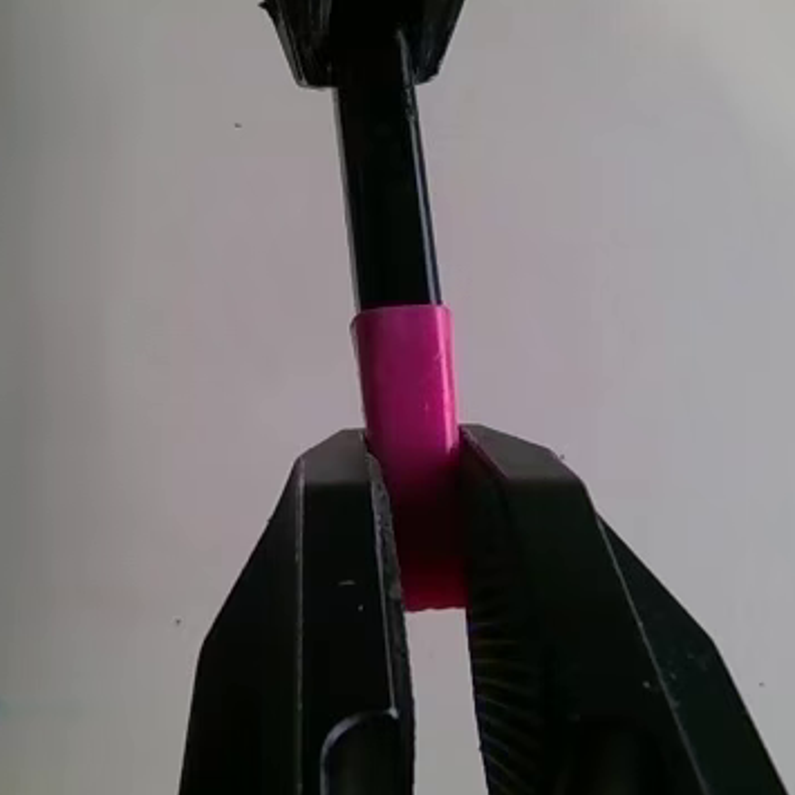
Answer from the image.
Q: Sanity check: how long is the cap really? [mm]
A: approx. 31 millimeters
